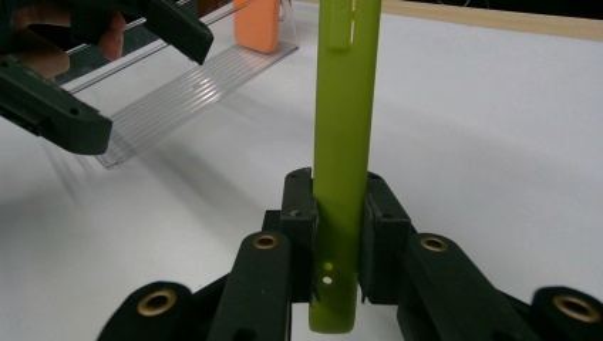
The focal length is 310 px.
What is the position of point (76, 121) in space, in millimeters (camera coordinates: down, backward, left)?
(-18, -111, 81)

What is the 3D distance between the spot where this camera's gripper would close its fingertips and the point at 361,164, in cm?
3.5

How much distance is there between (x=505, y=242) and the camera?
0.165 m

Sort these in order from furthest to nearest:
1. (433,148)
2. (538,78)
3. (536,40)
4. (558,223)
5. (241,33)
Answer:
(241,33), (536,40), (538,78), (433,148), (558,223)

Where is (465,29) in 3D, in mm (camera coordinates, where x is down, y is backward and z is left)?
(-150, -322, -174)

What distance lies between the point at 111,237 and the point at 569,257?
0.923ft

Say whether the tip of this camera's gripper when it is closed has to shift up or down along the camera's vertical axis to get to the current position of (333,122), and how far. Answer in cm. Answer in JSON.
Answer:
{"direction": "up", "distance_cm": 2.0}

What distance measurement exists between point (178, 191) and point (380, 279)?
203 mm

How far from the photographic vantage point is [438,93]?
10.26 inches

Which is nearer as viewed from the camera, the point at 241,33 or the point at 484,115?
the point at 484,115

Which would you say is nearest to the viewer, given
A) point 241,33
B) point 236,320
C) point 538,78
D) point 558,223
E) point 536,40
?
point 236,320

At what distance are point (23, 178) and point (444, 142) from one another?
384 mm

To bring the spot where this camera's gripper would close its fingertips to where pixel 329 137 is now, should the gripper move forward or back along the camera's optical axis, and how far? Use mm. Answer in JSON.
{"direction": "back", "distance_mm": 34}

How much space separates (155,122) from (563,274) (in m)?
0.339

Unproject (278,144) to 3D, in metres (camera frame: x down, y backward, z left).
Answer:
(-0.023, -0.258, 0.019)

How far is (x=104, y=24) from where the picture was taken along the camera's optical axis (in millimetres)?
171

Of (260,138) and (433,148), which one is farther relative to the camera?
(260,138)

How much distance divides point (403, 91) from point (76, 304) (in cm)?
28.9

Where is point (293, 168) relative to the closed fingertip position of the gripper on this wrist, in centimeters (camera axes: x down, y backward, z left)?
(-1.1, -12.2, 1.4)

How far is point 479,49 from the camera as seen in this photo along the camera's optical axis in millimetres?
292

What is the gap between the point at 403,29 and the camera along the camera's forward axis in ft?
1.149

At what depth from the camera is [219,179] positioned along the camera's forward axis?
24.2 cm

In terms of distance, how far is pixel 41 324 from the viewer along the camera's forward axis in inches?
7.38

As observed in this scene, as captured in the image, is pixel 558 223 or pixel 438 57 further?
pixel 438 57

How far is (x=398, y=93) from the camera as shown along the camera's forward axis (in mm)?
272

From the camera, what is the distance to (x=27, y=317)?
0.193 metres

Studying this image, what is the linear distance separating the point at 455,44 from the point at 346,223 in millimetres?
298
